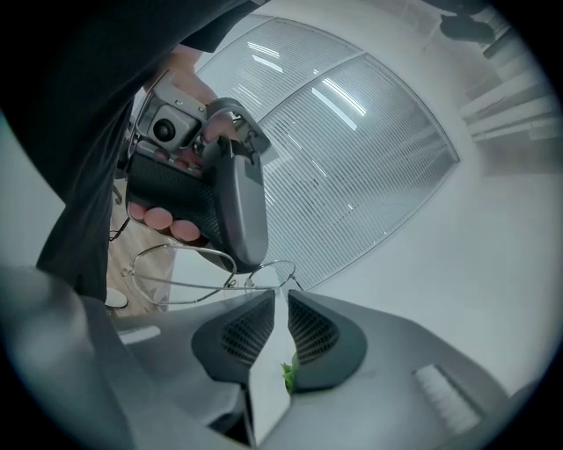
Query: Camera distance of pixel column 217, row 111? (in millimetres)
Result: 102 mm
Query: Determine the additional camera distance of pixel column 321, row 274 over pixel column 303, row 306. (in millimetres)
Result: 690 mm
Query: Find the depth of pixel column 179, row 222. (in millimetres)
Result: 99 mm
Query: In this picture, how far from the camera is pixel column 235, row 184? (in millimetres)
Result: 101 mm
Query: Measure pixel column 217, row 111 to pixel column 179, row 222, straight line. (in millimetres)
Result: 116 mm
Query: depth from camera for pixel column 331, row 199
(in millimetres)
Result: 674 mm
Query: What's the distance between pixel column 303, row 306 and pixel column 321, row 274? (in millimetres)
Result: 770 mm
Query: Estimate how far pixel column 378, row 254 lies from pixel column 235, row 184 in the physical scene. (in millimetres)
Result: 823 mm
